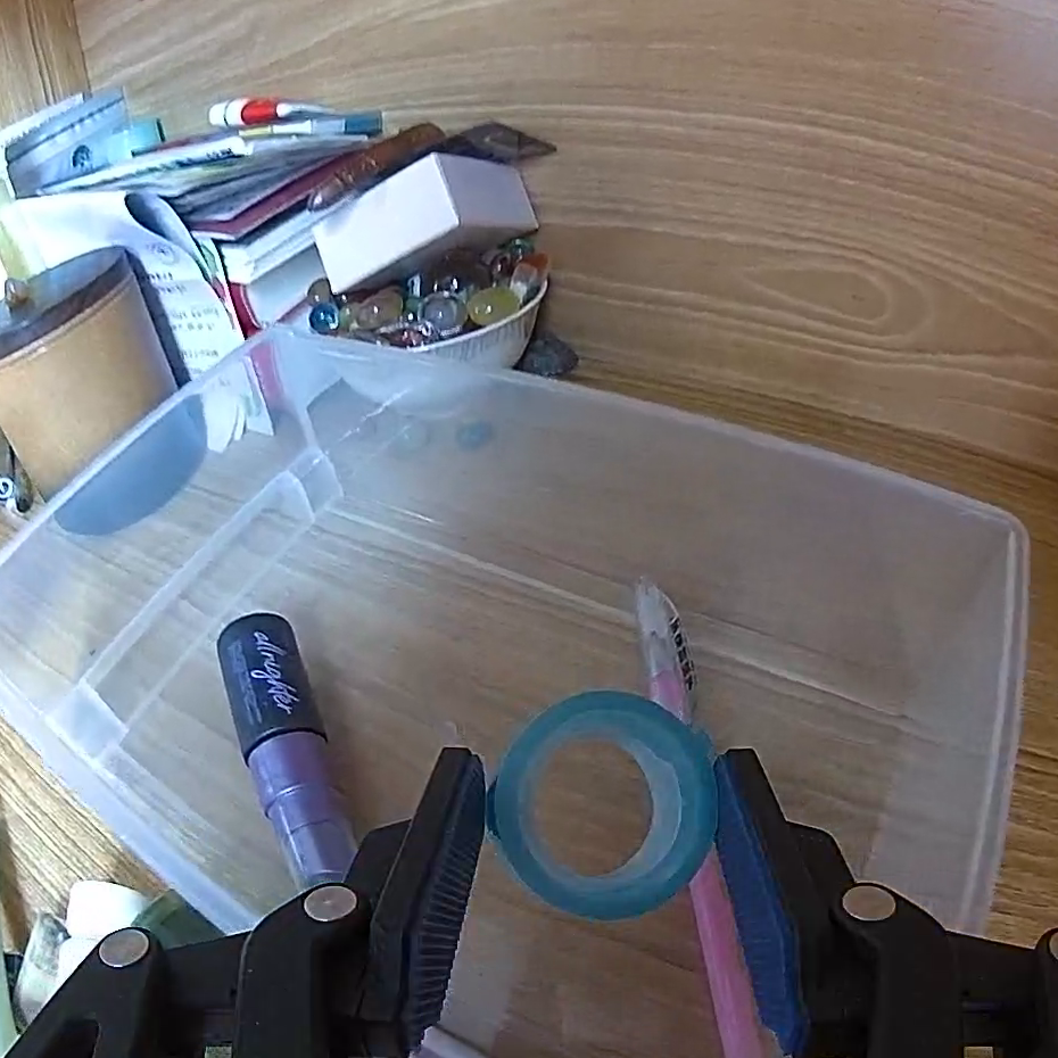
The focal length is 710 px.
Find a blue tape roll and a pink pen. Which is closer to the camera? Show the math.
Blue tape roll: at (671, 754), depth ~ 11.4 cm
Pink pen: at (659, 626), depth ~ 21.1 cm
Depths: 11.4 < 21.1
Closer: blue tape roll
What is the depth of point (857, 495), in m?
0.17
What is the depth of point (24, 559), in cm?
15.9
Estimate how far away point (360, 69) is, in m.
0.26
